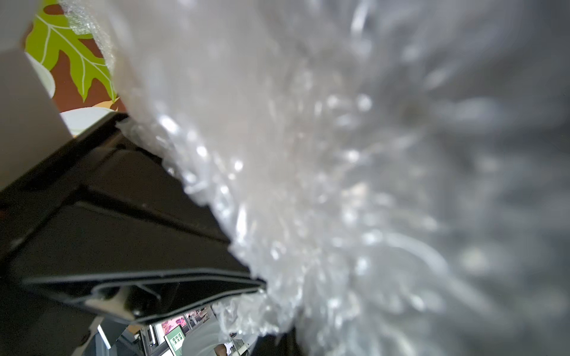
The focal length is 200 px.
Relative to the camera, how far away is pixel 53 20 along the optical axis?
387 millimetres

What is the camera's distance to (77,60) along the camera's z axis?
42.6cm

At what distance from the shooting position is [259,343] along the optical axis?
2.38 inches

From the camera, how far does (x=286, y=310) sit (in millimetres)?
70

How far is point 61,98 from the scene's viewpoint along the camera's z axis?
43.1 centimetres

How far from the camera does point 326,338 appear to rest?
0.202 feet

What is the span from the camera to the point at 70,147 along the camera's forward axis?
0.257 feet
